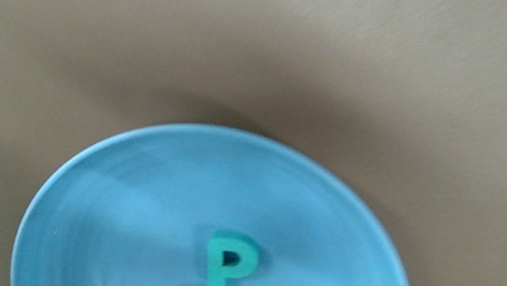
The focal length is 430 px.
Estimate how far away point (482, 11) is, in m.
0.17
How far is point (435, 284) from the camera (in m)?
0.21
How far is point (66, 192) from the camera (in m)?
0.21
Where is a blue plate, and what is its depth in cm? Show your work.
Pixel: (121, 225)
Opposite edges: (11, 270), (403, 270)
Apparent size = 403 - 11 = 392 px
True size ≈ 18.7 cm
Distance from the camera = focal length · true size / apparent size = 430 · 18.7 / 392 = 20.5 cm
